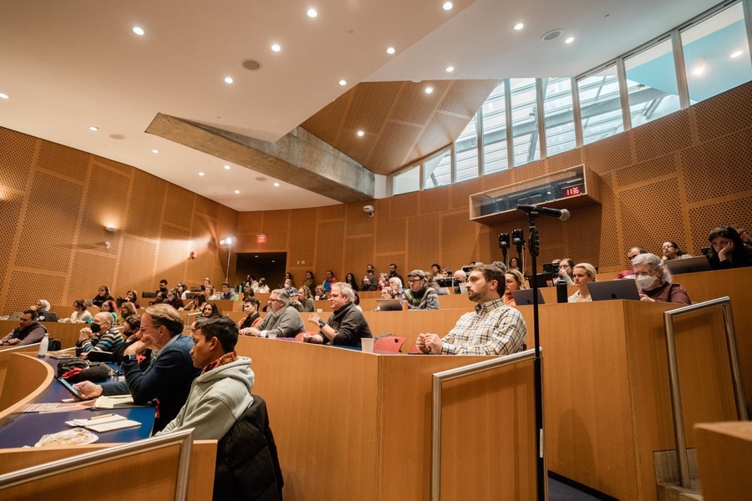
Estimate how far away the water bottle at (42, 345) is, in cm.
379.7
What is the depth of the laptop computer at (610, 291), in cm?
238.7
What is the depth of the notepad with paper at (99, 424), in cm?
169.6
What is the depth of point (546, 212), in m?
2.31
